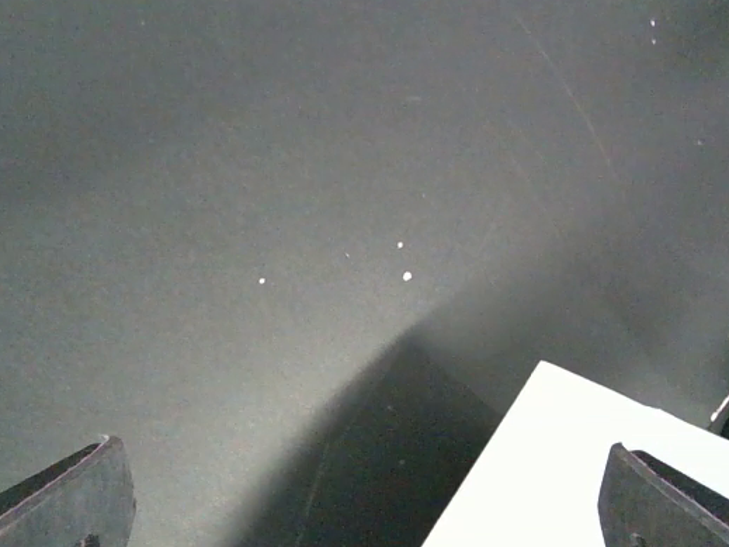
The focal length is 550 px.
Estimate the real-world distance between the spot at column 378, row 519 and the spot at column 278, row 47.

247 mm.

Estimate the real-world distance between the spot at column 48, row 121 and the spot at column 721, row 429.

463 mm.

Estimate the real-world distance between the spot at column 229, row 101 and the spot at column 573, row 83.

231 mm.

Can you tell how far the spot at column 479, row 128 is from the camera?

331 mm.

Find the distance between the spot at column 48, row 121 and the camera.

235 mm.

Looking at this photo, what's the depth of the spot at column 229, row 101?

269 mm.

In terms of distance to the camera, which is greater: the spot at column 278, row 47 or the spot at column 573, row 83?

The spot at column 573, row 83.

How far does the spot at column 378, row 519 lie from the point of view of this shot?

280 mm.

